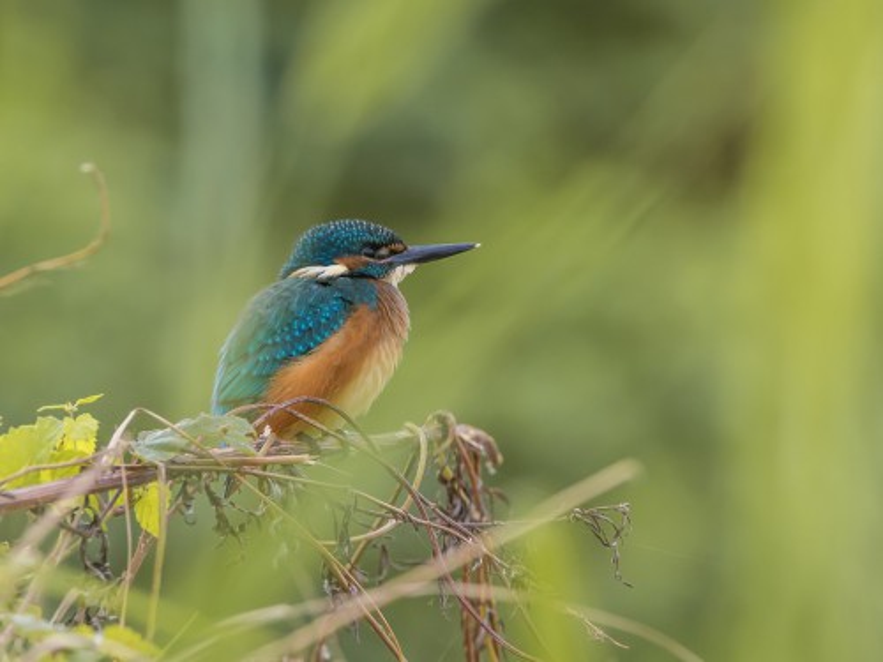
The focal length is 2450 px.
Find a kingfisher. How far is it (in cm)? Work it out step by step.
Pixel: (325, 325)
Endpoints: (226, 410), (399, 240)
Size in pixels = √((399 - 226)² + (410 - 240)²) = 243 px
Real size ≈ 8.8 cm
Distance = focal length · real size / size in pixels = 2450 · 8.8 / 243 = 88.7 cm
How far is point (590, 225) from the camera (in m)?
0.497
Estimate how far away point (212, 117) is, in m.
0.676
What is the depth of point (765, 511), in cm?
45.2
